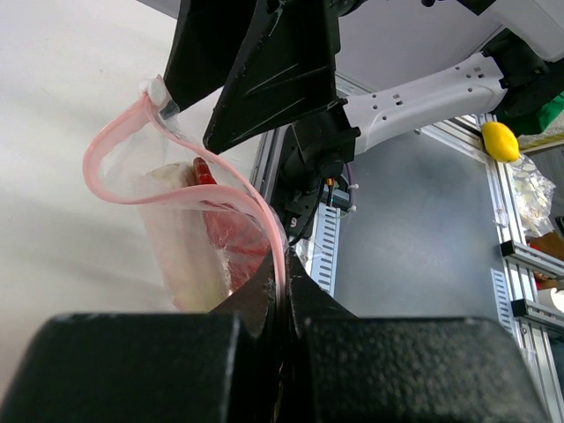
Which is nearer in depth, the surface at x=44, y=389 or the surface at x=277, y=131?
The surface at x=44, y=389
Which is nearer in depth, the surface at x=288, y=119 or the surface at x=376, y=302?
The surface at x=288, y=119
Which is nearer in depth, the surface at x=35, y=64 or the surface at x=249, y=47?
The surface at x=249, y=47
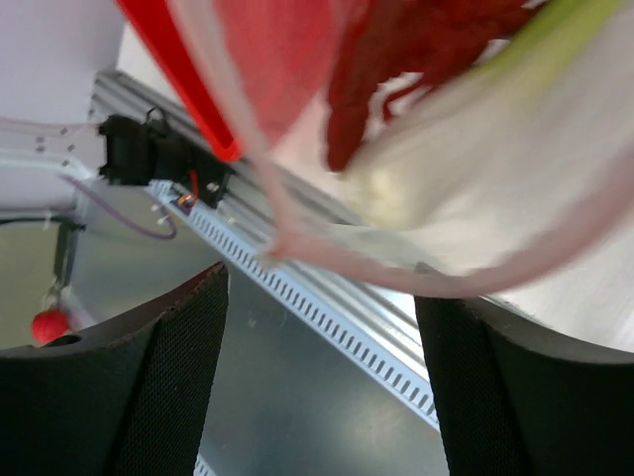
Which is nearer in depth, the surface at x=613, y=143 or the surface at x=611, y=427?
The surface at x=611, y=427
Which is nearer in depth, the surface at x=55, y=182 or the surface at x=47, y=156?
The surface at x=47, y=156
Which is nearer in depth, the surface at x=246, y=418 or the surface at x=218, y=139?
The surface at x=218, y=139
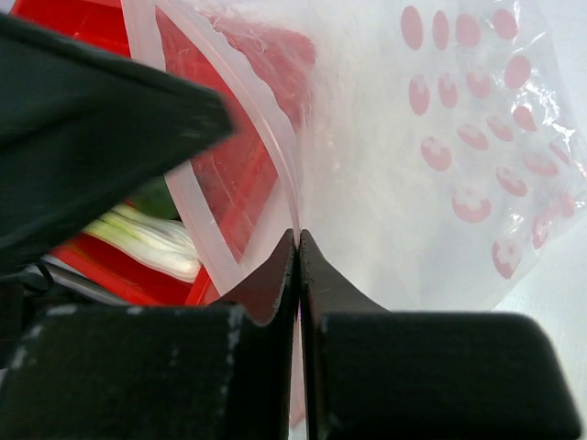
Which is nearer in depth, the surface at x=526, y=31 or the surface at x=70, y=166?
The surface at x=70, y=166
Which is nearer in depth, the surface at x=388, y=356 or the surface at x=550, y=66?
The surface at x=388, y=356
